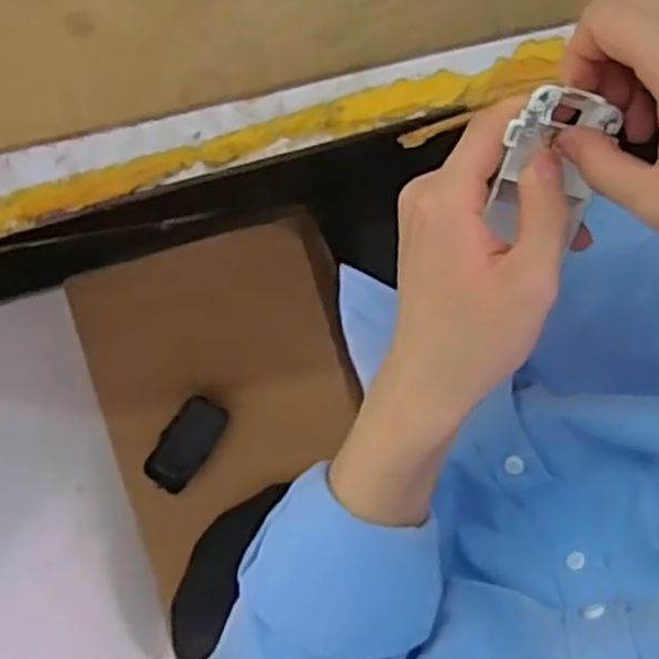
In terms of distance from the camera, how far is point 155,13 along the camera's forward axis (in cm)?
42.9

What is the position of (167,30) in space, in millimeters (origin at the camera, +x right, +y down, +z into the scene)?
(-83, -160, 430)

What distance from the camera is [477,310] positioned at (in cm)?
31.3

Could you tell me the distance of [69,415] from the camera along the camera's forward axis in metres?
0.905

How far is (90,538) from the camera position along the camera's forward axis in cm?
89.4

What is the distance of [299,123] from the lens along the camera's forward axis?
0.437 metres

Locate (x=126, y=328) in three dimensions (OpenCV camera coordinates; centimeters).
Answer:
(-27.2, -1.0, 121.3)

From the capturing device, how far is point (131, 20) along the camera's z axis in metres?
0.436

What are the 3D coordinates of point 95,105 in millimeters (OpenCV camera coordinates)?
(-125, -125, 460)

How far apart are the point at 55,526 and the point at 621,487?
596mm

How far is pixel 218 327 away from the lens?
1.258 metres

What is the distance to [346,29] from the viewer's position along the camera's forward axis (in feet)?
1.350

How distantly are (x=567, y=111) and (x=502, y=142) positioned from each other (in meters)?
0.037

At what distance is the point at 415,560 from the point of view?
1.288 feet
